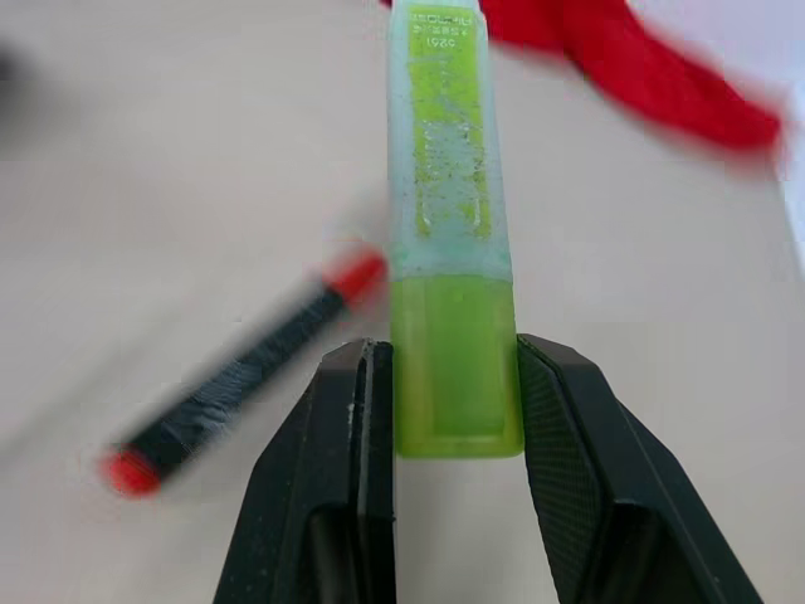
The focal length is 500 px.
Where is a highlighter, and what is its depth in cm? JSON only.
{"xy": [453, 264], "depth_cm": 9.6}
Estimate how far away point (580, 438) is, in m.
0.065
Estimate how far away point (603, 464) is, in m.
0.061
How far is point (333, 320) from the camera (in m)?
0.190
